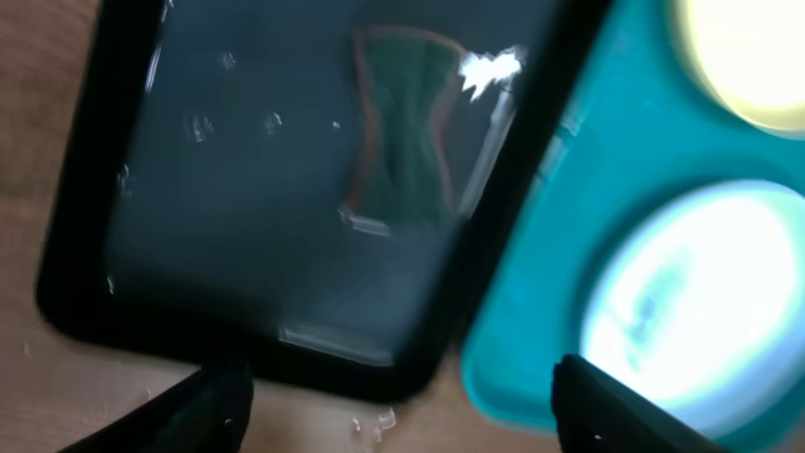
the black tray at (191, 315) left-right relation to gripper = left
side offset the light blue plate at (649, 142) (centimeters) = right 15.0
gripper advance to level with the black tray at (191, 315) (centimeters) = 10.9
